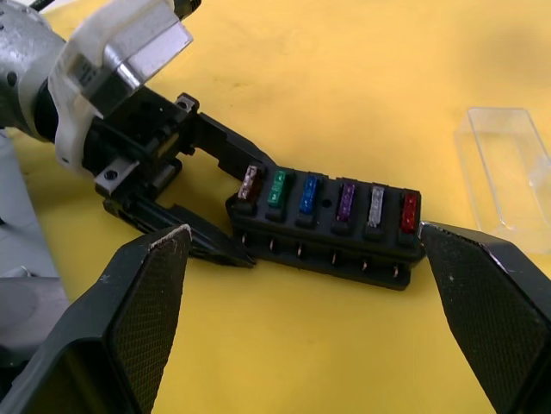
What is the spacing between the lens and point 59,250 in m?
0.209

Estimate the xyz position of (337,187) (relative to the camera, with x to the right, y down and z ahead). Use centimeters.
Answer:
(3.3, -0.7, 18.1)

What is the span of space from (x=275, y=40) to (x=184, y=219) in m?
0.216

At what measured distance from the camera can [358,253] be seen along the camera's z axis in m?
0.171

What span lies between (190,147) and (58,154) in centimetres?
7.3

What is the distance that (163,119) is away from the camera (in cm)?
18.0

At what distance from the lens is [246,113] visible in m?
0.259

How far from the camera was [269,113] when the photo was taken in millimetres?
258

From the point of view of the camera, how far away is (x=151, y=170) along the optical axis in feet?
0.585

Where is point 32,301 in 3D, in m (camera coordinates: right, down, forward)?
(-0.261, 0.108, 0.357)

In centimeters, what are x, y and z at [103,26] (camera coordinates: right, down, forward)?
(-6.2, -6.3, 12.0)

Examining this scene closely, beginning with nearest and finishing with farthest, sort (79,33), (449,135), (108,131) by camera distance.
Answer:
(79,33)
(108,131)
(449,135)

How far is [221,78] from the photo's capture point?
287 mm

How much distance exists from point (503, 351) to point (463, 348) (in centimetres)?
1.5

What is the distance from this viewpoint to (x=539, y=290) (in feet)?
0.205

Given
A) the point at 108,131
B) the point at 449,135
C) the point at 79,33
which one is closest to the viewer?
the point at 79,33

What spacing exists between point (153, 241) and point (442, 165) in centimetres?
20.0

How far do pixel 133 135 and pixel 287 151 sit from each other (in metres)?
0.104

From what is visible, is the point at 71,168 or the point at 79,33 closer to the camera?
the point at 79,33

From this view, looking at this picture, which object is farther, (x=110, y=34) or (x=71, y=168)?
(x=71, y=168)

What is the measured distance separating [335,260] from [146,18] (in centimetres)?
13.7

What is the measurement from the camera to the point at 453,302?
0.278ft
